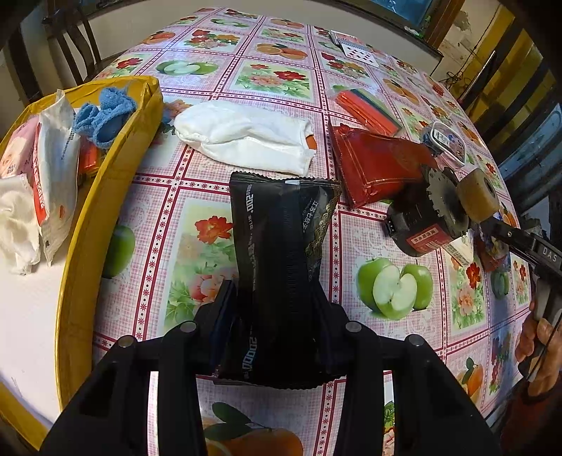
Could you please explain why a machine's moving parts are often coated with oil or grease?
Oil or grease reduces friction between moving parts, which helps limit wear and heat.
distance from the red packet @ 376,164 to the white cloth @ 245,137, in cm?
~10.9 cm.
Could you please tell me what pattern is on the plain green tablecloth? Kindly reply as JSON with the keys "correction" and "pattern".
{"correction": "The tablecloth is not plain green; it is a light, patterned cloth with red lines.", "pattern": "flowers and fruit"}
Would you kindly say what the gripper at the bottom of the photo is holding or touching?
A shiny black packet.
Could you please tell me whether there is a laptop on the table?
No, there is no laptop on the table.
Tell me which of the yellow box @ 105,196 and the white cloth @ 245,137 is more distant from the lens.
The white cloth.
